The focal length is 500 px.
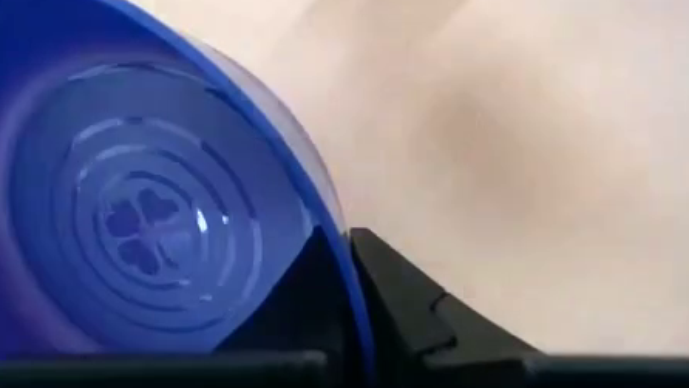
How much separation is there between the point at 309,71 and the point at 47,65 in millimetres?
106

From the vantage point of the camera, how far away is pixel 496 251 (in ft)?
0.66

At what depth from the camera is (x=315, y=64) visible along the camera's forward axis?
202mm

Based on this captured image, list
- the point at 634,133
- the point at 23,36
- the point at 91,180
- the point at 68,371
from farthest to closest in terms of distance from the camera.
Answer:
the point at 634,133 → the point at 91,180 → the point at 23,36 → the point at 68,371

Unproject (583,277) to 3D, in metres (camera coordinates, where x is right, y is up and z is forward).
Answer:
(0.090, -0.031, 0.199)

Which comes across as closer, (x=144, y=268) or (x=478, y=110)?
(x=144, y=268)

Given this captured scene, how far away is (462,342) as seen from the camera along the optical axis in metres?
0.06

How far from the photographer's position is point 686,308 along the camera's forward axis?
19.8 centimetres

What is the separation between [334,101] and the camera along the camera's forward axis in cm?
20.2

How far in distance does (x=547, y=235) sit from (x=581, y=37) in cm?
7.7

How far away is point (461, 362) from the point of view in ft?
0.19

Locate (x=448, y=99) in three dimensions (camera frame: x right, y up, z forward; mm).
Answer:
(41, 37, 200)

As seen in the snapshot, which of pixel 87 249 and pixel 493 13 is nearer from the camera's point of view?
pixel 87 249

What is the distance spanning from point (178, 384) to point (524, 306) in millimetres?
187

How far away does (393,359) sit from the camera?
70mm

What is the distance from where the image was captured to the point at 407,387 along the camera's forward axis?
65 mm

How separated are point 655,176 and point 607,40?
0.178 feet

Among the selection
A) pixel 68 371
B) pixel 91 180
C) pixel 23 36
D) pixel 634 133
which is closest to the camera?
pixel 68 371

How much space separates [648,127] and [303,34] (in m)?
0.14

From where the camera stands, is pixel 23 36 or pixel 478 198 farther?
pixel 478 198

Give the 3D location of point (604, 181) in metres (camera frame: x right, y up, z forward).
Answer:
(0.098, 0.005, 0.198)

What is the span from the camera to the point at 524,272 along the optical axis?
20.0 cm
